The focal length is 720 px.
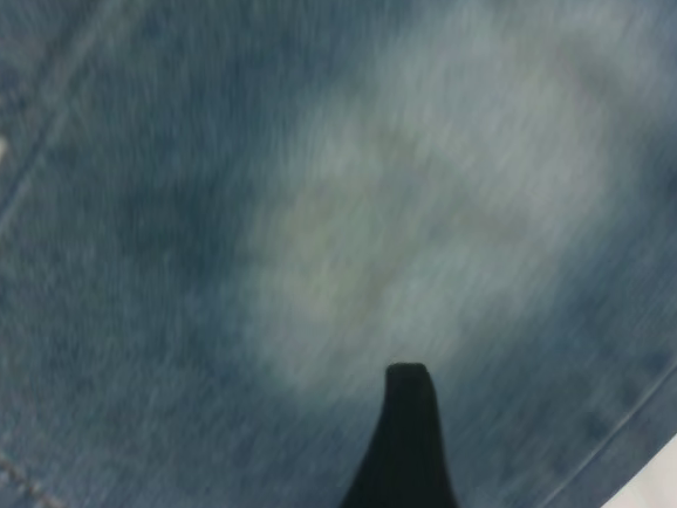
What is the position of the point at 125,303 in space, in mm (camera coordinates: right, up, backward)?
(-59, -14, -200)

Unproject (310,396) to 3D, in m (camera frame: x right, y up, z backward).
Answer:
(-0.008, -0.041, -0.206)

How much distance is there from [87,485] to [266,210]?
3.60 inches

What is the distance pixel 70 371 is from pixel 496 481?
12.5 cm

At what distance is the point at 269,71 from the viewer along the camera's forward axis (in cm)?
19.8

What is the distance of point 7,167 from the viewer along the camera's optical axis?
0.195m

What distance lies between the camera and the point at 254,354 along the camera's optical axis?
20.4 cm

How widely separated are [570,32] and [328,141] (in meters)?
0.075

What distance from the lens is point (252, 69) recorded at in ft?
0.650

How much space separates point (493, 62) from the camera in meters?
0.203

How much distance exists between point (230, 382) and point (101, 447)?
1.56 inches

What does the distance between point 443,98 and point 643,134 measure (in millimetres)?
60

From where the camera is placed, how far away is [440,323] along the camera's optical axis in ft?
0.679

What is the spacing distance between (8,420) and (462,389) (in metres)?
0.127

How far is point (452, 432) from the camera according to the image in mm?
210

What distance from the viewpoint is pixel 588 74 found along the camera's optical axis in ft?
0.677

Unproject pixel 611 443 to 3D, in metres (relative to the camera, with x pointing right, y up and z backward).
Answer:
(0.081, -0.056, -0.214)

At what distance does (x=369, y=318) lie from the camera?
20.5 centimetres
